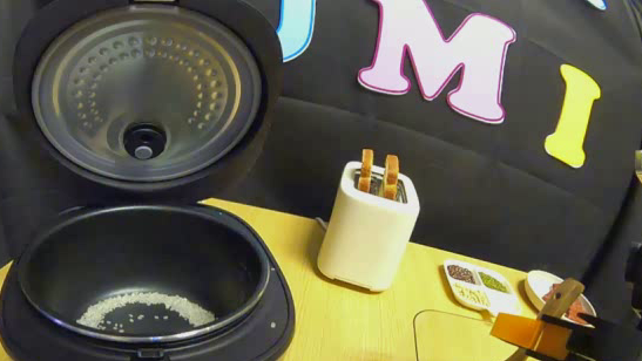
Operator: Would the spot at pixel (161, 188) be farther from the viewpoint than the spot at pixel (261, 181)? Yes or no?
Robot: No
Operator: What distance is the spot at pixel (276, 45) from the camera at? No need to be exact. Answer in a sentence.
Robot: The spot at pixel (276, 45) lies at roughly 12in from the camera.
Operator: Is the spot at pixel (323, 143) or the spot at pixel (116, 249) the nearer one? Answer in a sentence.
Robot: In the depth comparison of the spot at pixel (323, 143) and the spot at pixel (116, 249), the closer one is the spot at pixel (116, 249).
